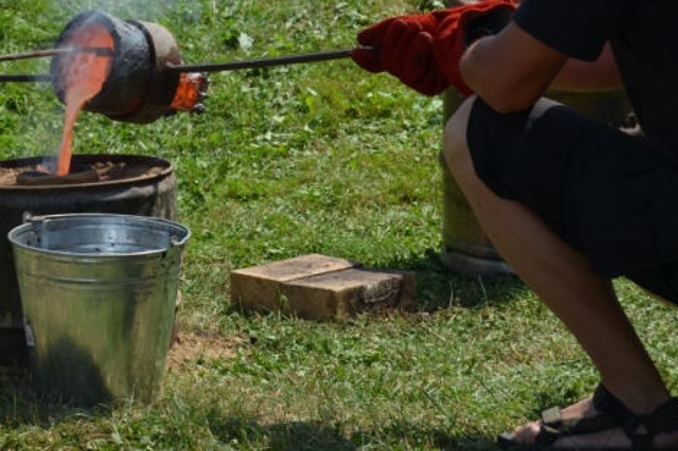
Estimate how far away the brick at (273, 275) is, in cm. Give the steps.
Edge pixels: (229, 291), (354, 265)
Physical span ≈ 33.9 cm
Apparent span = √((354 - 229)² + (291 - 265)²) = 128 px
Focal length ≈ 2730 px
Depth = focal length · physical span / apparent span = 2730 · 33.9 / 128 = 723.0 cm
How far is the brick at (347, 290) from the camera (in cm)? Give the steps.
Edge pixels: (283, 306), (415, 282)
Physical span ≈ 34.8 cm
Apparent span = √((415 - 283)² + (306 - 282)²) = 134 px
Depth = focal length · physical span / apparent span = 2730 · 34.8 / 134 = 709.0 cm
